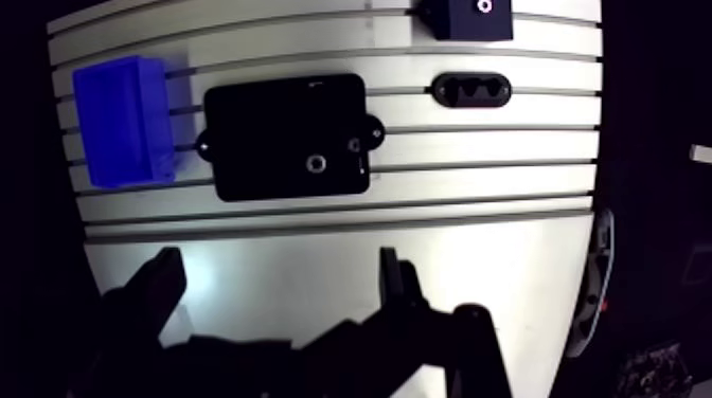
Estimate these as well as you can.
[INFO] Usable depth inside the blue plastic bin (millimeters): 75
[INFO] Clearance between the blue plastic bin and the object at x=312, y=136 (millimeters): 32
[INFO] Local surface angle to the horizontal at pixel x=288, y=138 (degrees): 1
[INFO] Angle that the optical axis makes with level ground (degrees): 72
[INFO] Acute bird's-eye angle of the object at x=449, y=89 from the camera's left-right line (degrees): 3
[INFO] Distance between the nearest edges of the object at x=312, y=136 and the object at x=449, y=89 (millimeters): 71
